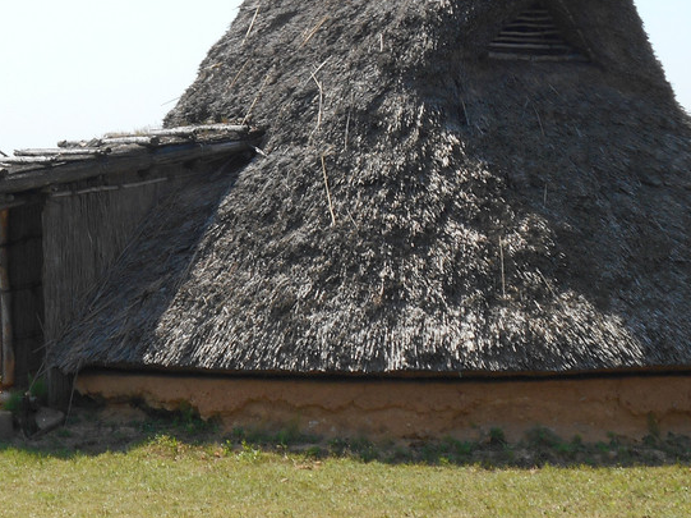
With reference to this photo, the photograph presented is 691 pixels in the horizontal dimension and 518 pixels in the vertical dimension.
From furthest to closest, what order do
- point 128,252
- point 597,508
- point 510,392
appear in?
point 128,252 > point 510,392 > point 597,508

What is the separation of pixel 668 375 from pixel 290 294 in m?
3.46

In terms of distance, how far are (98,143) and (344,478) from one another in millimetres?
5058

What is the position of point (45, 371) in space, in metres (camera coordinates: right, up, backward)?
(-3.07, -1.16, -13.21)

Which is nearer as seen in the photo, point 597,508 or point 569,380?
point 597,508

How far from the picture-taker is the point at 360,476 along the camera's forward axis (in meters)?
10.8

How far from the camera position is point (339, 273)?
39.7ft

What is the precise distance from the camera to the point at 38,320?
13.9 metres

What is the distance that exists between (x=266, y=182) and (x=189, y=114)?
258cm

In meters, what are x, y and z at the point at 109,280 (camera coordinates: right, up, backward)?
(-2.50, -0.23, -13.70)

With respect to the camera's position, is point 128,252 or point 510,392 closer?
point 510,392

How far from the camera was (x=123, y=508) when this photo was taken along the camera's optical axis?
9.32 m

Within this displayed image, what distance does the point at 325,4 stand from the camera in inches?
610

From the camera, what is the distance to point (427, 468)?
36.5ft

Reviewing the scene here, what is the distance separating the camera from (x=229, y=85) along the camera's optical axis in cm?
1546

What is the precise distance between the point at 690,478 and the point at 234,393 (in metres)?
4.02

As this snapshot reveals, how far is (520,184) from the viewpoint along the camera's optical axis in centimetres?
1269

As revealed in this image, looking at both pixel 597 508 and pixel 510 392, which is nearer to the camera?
pixel 597 508

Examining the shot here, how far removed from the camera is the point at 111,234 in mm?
14023

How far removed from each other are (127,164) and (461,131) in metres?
3.54

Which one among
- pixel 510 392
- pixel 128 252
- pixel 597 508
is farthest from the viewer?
pixel 128 252

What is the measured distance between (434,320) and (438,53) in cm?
330

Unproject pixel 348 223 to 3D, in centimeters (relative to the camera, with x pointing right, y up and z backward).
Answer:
(2, 34, -1246)
